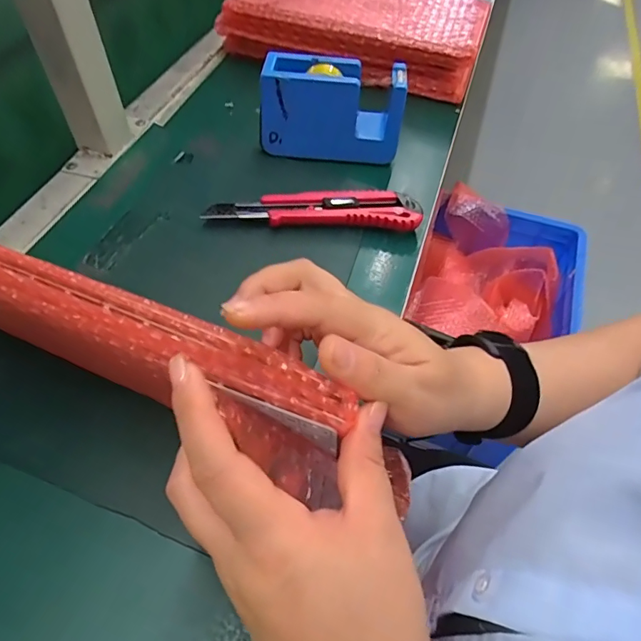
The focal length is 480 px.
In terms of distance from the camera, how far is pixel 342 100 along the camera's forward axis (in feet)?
1.40

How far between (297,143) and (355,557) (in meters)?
0.39

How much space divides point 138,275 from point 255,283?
178 mm

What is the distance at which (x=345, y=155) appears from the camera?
0.47 meters

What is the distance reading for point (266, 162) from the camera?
47.3cm

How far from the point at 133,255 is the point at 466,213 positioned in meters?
0.80

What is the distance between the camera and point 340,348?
20.3 cm

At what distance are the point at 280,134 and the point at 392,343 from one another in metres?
0.30

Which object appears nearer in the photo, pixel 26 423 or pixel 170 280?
pixel 26 423

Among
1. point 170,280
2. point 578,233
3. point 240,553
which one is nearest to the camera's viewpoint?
point 240,553

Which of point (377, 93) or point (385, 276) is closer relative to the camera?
point (385, 276)

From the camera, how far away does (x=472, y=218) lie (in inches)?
40.20

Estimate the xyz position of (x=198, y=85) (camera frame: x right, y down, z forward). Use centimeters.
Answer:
(-13.9, -26.9, 55.2)

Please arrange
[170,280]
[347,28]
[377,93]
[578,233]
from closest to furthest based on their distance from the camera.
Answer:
[170,280] < [377,93] < [347,28] < [578,233]

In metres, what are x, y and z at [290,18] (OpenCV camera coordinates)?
(-0.033, -0.337, 0.537)

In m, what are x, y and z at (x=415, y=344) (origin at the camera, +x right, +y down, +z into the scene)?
(0.046, 0.012, 0.236)

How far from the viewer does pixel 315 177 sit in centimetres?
47.9

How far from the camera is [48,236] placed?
0.40m

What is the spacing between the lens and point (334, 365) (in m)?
0.20

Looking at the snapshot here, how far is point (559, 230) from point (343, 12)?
0.67 m

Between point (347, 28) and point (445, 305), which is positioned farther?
point (445, 305)

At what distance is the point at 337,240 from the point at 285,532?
28.2 cm

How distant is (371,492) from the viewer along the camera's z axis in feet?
0.66
